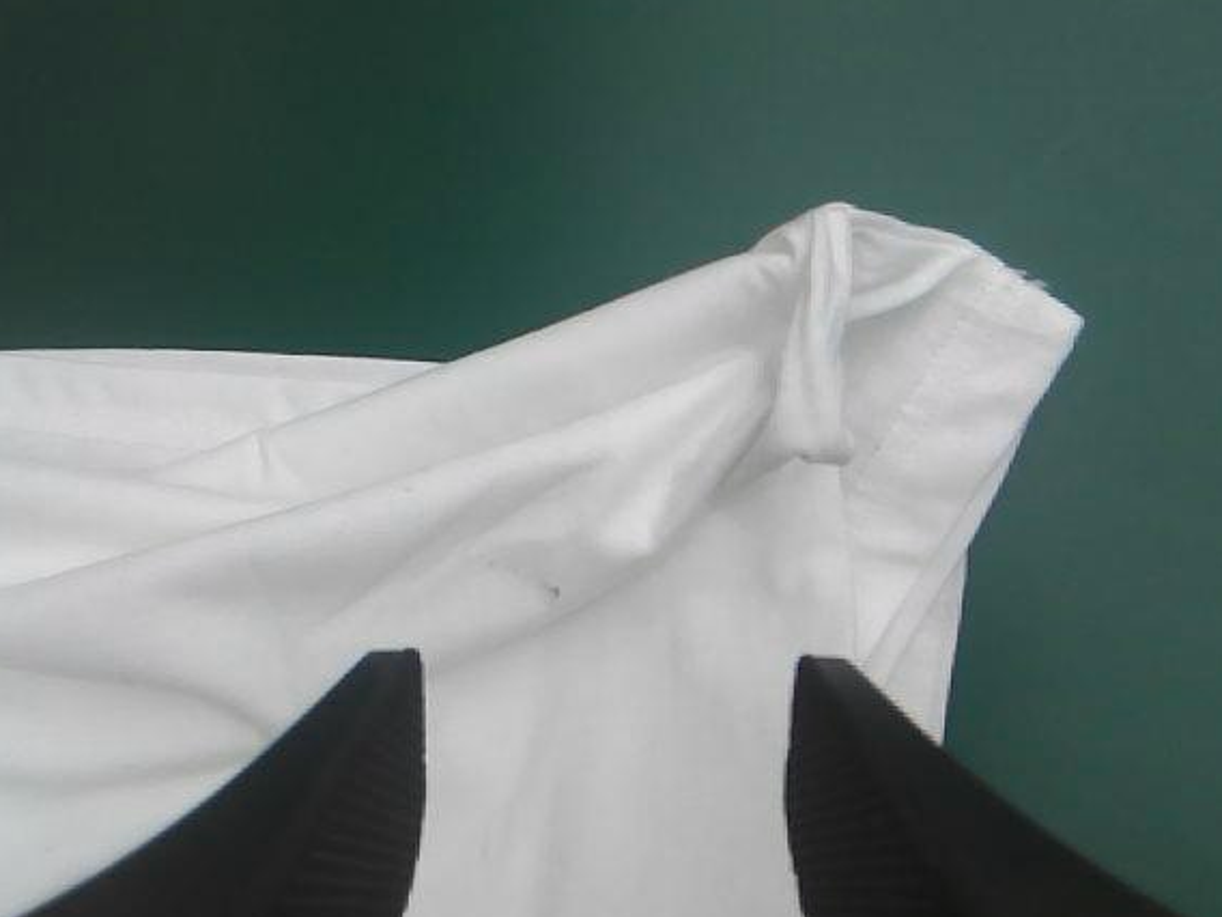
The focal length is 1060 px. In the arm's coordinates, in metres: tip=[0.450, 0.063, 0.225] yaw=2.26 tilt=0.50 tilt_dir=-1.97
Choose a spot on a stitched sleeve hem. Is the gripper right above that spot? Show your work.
Stitched sleeve hem: at (941, 347)
Where the gripper would land: (733, 627)
Gap right in the image ≈ 0.048 m
Gap up in the image ≈ 0.066 m
Image right, in the arm's axes = (cos(yaw), sin(yaw)) = (cos(2.26), sin(2.26)) = (-0.636, 0.772)
Image up, in the arm's axes = (-sin(yaw), cos(yaw)) = (-0.772, -0.636)
Move = gap right * image right + gap up * image up = 0.048 * (-0.636, 0.772) + 0.066 * (-0.772, -0.636) = (-0.081, -0.005) m
Goal = tip + move = (0.450, 0.063) + (-0.081, -0.005) = (0.369, 0.058) m
Length of the move = sqrt((-0.081)^2 + (-0.005)^2) = 0.081 m
Lined up (within 0.02 m)? 0.081 >= 0.02, so no
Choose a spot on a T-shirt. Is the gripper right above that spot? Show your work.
T-shirt: at (336, 500)
Where the gripper would land: (733, 627)
Gap right in the image ≈ -0.096 m
Gap up in the image ≈ 0.028 m
Image right, in the arm's axes = (cos(yaw), sin(yaw)) = (cos(2.26), sin(2.26)) = (-0.636, 0.772)
Image up, in the arm's axes = (-sin(yaw), cos(yaw)) = (-0.772, -0.636)
Move = gap right * image right + gap up * image up = -0.096 * (-0.636, 0.772) + 0.028 * (-0.772, -0.636) = (0.039, -0.092) m
Goal = tip + move = (0.450, 0.063) + (0.039, -0.092) = (0.489, -0.029) m
Length of the move = sqrt(0.039^2 + (-0.092)^2) = 0.100 m
Lined up (within 0.02 m)? 0.100 >= 0.02, so no
